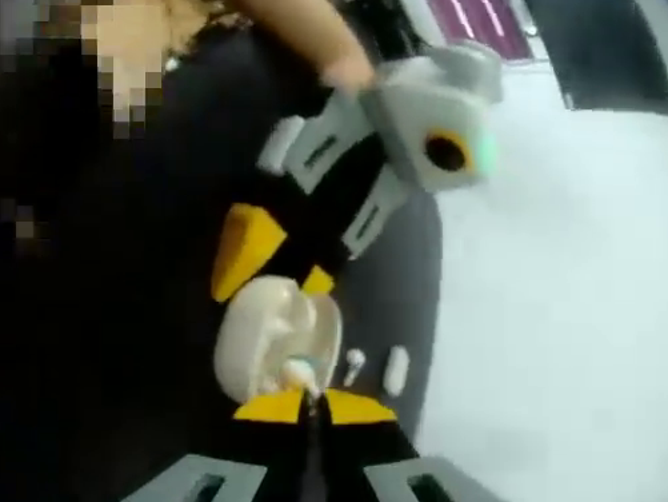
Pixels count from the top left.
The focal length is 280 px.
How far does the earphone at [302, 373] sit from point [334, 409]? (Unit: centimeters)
3.4
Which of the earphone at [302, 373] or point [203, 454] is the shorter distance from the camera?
point [203, 454]
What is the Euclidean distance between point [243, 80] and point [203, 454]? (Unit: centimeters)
19.7
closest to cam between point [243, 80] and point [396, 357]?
point [243, 80]
